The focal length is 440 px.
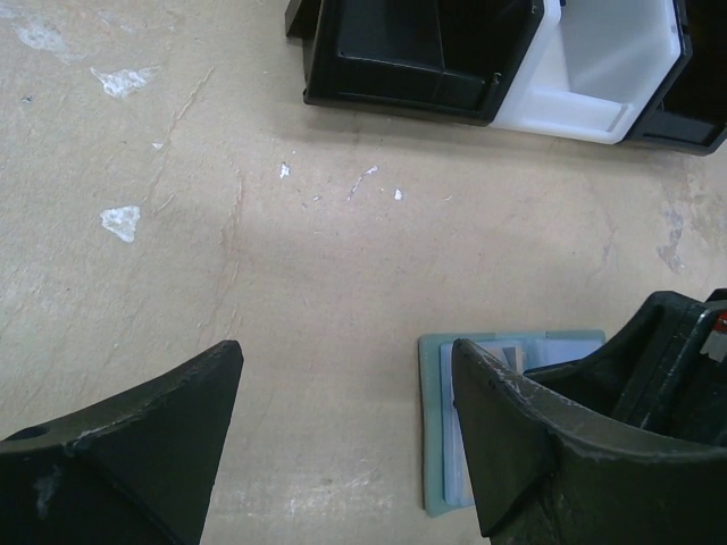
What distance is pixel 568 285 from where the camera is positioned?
0.33 metres

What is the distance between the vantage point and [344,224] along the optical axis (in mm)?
254

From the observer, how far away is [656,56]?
289 millimetres

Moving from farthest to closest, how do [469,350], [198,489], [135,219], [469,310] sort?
1. [469,310]
2. [135,219]
3. [469,350]
4. [198,489]

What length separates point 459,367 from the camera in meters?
0.14

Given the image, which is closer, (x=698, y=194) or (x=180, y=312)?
(x=180, y=312)

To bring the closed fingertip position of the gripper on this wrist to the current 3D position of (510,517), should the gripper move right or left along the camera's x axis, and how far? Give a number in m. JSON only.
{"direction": "right", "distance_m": 0.037}

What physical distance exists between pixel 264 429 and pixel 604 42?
13.72 inches

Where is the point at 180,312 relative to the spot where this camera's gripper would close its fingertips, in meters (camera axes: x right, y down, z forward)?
(-0.083, -0.007, 0.064)

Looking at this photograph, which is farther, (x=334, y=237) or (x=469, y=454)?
(x=334, y=237)

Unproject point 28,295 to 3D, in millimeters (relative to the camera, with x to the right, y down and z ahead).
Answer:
(-146, 8, 187)

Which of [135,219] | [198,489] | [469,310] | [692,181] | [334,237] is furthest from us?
[692,181]

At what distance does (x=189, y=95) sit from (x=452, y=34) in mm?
175

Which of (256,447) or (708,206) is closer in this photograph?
(256,447)

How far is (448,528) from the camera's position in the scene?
259 mm

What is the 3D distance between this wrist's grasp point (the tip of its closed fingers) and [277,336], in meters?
0.09

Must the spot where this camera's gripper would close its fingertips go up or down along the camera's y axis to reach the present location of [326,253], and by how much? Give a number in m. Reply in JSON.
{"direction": "up", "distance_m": 0.037}

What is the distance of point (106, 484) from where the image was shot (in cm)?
7.0

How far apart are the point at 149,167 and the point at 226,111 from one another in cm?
5.0

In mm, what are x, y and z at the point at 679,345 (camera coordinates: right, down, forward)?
(102, 23, 144)

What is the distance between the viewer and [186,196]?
219 millimetres

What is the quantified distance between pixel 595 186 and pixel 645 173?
69 mm

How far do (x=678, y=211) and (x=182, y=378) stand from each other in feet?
1.45

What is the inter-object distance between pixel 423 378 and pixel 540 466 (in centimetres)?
18.7

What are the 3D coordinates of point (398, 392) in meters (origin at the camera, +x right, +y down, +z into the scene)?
(0.017, 0.067, 0.256)

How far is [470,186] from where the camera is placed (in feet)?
0.97

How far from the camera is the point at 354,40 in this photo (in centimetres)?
26.9
